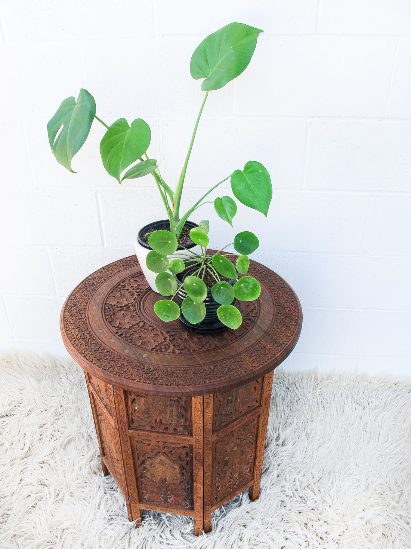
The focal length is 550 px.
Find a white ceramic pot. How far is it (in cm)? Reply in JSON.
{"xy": [147, 249], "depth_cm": 123.6}
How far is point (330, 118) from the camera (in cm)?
140.2
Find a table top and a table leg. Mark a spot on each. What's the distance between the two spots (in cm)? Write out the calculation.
Table top: pixel (170, 347), depth ≈ 116.2 cm
Table leg: pixel (261, 435), depth ≈ 128.8 cm
Difference across the image ≈ 30.4 cm
Depth difference = 128.8 - 116.2 = 12.6 cm
Distance = √(difference across the image² + depth difference²) = √(30.4² + 12.6²) = 32.9 cm
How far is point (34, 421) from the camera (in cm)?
157.9
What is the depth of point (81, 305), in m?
1.29
